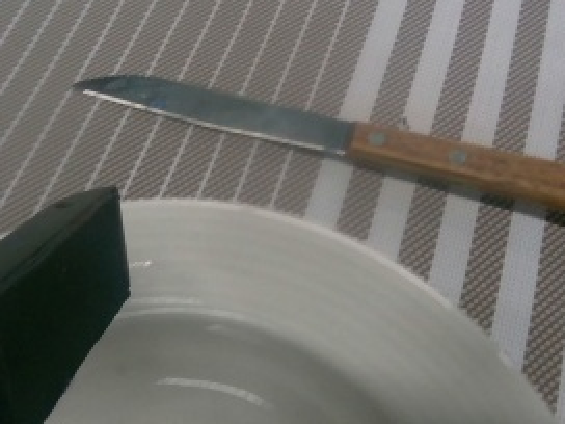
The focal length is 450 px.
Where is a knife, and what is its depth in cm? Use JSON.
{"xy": [509, 175], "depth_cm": 14.5}
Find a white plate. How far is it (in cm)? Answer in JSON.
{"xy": [275, 327], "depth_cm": 11.5}
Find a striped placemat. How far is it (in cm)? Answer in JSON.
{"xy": [458, 34], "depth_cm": 18.1}
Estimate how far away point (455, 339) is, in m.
0.108
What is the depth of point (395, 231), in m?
0.153
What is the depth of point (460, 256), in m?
0.150
